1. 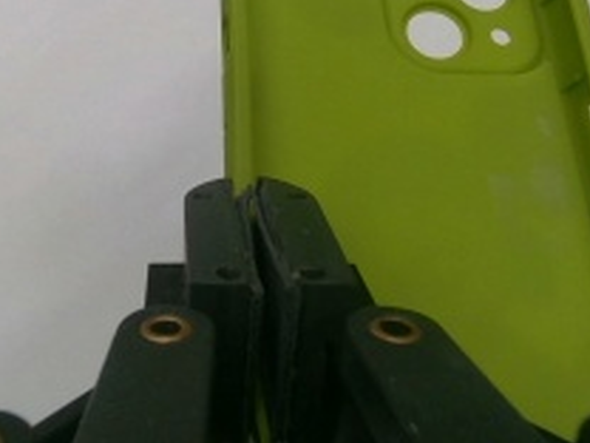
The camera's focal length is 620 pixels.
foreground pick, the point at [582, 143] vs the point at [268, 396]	the point at [268, 396]
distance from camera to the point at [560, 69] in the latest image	5 inches
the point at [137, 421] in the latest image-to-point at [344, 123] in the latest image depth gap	2 inches
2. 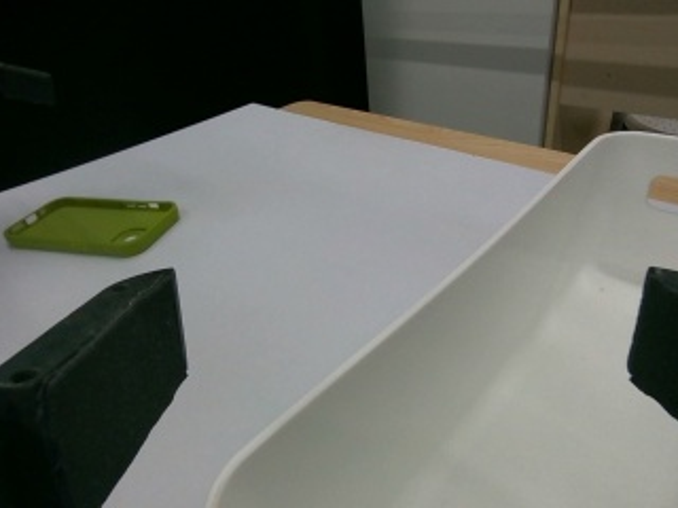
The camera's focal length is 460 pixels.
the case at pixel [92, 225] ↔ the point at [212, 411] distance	11 inches
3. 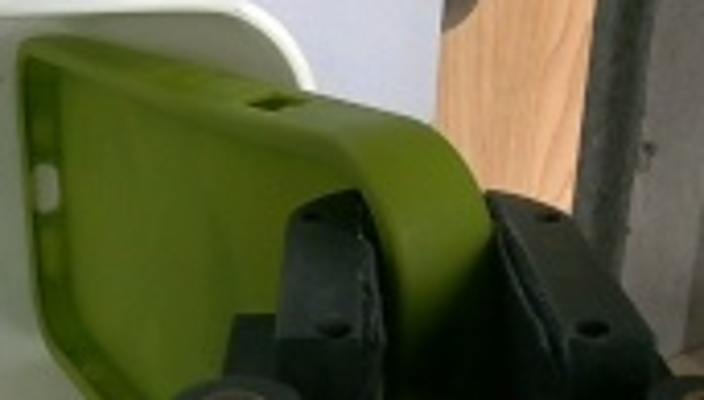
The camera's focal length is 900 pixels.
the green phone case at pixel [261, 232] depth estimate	5 inches
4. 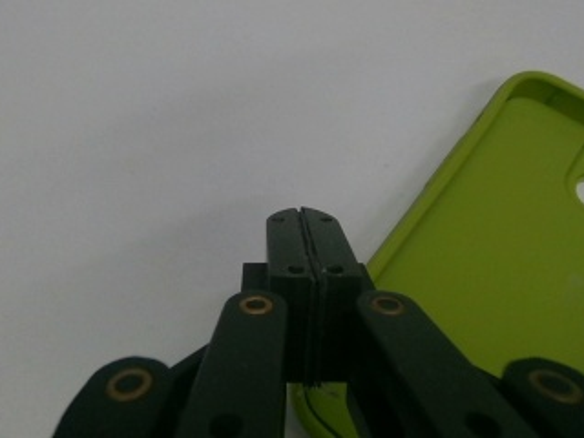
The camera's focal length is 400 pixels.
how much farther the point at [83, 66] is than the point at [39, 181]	1 inch
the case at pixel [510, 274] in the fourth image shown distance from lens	5 inches
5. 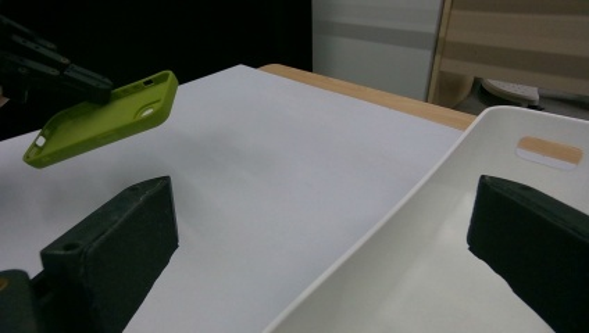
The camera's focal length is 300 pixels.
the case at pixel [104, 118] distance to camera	11 inches
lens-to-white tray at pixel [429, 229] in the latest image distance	9 inches
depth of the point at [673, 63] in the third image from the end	55 inches
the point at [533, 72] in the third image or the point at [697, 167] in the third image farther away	the point at [697, 167] in the third image
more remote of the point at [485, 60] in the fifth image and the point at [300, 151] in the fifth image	the point at [485, 60] in the fifth image
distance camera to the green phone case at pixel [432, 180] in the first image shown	4 inches
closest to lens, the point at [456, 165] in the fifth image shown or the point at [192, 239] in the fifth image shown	the point at [456, 165] in the fifth image shown
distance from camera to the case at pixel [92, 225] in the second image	17 inches
